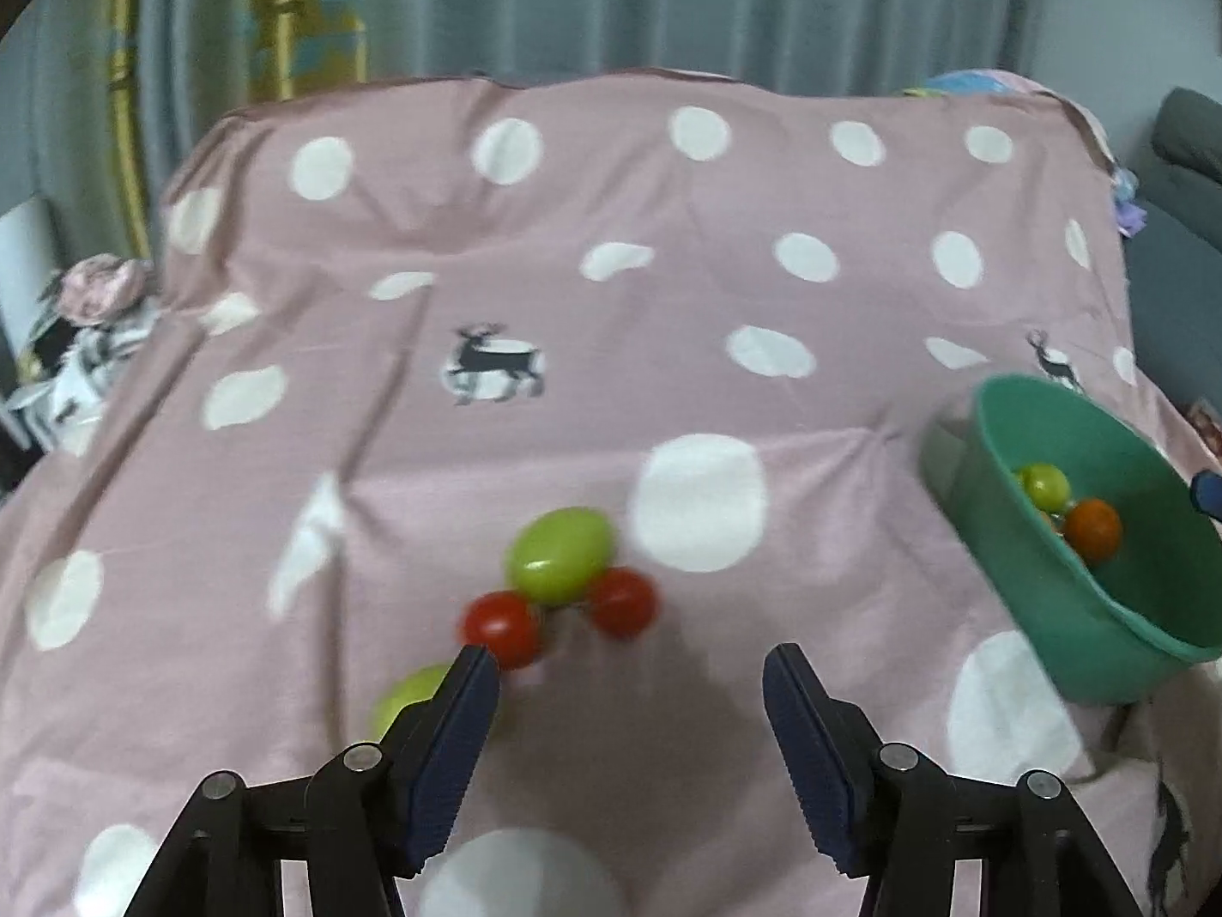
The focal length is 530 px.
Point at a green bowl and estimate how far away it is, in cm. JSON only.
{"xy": [1027, 422], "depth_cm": 26.5}
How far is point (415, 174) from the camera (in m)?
0.398
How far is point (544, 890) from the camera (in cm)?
13.8
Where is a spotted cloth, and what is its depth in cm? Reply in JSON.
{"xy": [732, 299], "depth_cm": 41.8}
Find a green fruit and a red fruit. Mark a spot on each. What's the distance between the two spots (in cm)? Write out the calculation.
Green fruit: pixel (560, 550), depth ≈ 20.1 cm
Red fruit: pixel (499, 620), depth ≈ 18.1 cm
Gap across the image ≈ 3.1 cm
Depth gap = 20.1 - 18.1 = 2.0 cm
Total distance = √(gap across the image² + depth gap²) = √(3.1² + 2.0²) = 3.7 cm
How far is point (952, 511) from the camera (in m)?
0.237
